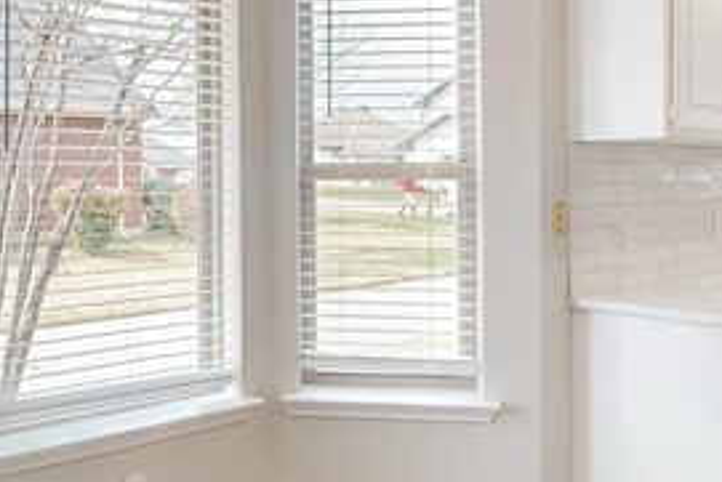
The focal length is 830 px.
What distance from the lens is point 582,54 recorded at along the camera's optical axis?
2625 millimetres

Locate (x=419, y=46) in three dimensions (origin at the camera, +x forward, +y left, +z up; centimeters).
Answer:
(271, -20, 64)

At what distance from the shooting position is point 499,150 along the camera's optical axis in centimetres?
264

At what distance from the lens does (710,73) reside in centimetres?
253

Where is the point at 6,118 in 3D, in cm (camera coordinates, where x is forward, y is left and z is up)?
(246, 94, 34)

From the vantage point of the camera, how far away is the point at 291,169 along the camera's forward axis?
2.82m

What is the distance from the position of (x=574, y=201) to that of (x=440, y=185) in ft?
1.49

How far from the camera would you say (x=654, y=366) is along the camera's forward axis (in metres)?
2.54

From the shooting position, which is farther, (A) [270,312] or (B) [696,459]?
(A) [270,312]

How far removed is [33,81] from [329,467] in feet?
4.87

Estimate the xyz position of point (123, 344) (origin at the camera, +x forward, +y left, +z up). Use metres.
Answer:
(2.66, 0.68, -0.30)

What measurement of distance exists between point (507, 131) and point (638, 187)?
64 centimetres

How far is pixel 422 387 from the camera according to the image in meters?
2.82

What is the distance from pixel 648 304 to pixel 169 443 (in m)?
1.53

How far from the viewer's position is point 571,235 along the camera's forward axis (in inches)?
108

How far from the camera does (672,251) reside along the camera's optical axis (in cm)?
305

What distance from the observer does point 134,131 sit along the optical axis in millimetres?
2629

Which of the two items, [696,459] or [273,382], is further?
[273,382]

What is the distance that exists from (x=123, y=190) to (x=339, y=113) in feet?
2.29

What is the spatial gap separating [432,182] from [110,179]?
0.97 metres
